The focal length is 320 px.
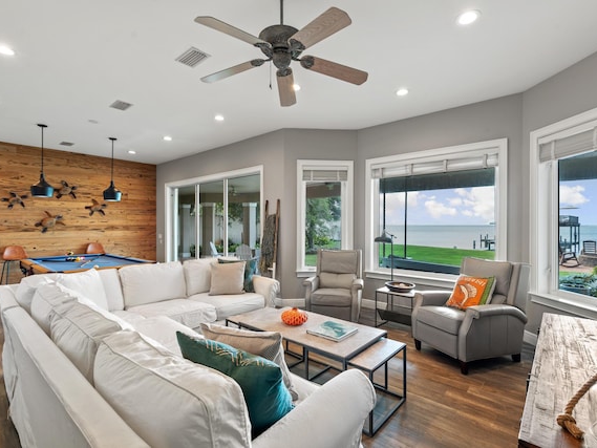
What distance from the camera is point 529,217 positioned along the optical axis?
134 inches

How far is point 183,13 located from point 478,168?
359cm

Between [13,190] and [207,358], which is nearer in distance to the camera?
[207,358]

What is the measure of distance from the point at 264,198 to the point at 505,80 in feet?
11.7

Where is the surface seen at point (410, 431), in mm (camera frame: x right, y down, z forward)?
(726, 1341, 2017)

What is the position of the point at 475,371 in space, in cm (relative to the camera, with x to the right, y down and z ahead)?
(160, 133, 279)

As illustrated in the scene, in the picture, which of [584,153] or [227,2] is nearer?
[227,2]

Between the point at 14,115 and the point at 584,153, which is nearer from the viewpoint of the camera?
the point at 584,153

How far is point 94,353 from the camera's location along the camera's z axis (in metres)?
1.25

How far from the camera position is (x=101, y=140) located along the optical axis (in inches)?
224

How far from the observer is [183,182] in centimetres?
708

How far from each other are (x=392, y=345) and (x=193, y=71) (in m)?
3.08

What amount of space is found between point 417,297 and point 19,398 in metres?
3.20

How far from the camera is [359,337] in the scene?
2390 millimetres

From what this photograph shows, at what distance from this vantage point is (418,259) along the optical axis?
4.58 m

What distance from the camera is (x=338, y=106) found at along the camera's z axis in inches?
158

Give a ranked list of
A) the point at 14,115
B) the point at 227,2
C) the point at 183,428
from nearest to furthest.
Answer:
1. the point at 183,428
2. the point at 227,2
3. the point at 14,115

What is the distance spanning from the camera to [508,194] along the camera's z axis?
12.0ft

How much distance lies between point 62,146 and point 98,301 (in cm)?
456

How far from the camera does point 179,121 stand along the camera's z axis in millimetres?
4677

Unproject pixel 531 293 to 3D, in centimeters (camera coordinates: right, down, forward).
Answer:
(253, 75, 335)

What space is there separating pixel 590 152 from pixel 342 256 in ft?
9.36

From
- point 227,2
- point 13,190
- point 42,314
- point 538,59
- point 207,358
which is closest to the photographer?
point 207,358
